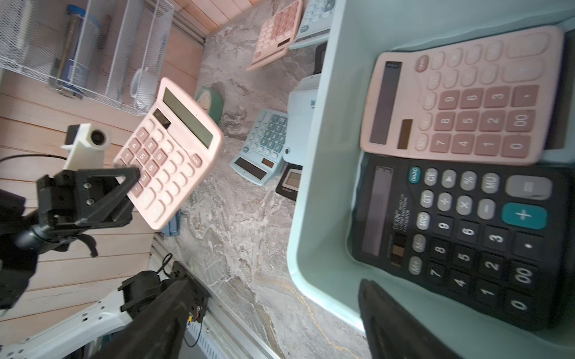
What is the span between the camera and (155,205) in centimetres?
24.3

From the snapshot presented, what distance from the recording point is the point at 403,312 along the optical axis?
0.07 meters

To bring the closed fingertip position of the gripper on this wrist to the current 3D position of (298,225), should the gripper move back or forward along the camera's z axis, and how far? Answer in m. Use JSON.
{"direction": "forward", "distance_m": 0.093}

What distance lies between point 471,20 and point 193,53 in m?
0.82

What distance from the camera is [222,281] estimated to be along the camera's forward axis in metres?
0.48

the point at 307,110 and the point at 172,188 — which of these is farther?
the point at 307,110

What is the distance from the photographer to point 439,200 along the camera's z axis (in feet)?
0.65

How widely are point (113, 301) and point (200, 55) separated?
788mm

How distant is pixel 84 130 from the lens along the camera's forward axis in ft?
0.90

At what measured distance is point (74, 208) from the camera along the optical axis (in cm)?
24.5

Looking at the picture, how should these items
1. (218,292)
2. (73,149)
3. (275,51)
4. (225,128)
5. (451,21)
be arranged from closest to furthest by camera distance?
(451,21), (73,149), (275,51), (218,292), (225,128)

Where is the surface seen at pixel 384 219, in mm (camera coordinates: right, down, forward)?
(123, 45, 228)

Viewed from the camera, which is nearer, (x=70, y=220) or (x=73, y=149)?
(x=70, y=220)

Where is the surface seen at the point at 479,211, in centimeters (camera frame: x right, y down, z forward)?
(18.1, 2.9, 17.8)

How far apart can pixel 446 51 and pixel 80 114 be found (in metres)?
0.85

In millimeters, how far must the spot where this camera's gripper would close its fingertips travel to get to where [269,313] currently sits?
338

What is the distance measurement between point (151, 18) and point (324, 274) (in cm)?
82.0

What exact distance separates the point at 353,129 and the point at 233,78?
1.503ft

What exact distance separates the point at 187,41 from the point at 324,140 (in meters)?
0.81

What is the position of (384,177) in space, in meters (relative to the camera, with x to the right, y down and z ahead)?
(0.127, 0.001, 0.233)

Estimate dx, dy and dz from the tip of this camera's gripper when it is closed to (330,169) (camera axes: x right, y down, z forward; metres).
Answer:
(0.057, -0.058, 0.117)

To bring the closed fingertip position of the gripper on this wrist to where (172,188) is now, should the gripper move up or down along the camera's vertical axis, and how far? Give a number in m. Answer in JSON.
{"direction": "up", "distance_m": 0.038}

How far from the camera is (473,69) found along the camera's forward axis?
0.19 meters

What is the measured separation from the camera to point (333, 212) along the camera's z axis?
225 mm

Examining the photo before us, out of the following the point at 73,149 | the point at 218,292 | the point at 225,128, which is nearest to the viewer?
the point at 73,149

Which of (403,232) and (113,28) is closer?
(403,232)

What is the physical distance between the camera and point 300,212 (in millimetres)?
189
